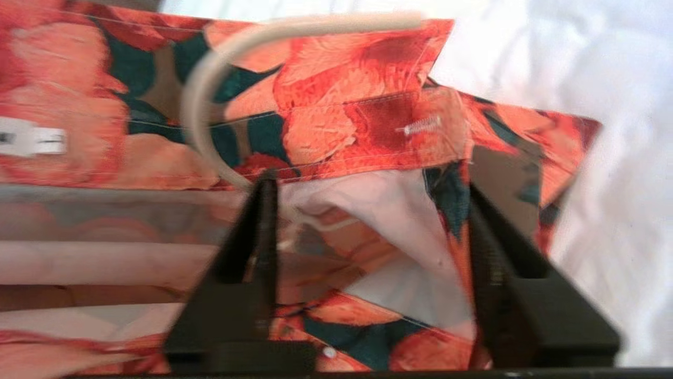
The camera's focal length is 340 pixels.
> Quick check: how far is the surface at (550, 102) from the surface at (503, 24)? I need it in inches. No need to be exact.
3 in.
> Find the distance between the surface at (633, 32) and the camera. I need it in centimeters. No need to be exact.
25 cm.
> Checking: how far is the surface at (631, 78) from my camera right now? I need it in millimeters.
250 mm.
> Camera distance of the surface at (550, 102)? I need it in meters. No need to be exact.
0.28 m.
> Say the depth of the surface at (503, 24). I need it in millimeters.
309 mm.
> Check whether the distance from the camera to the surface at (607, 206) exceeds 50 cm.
No.
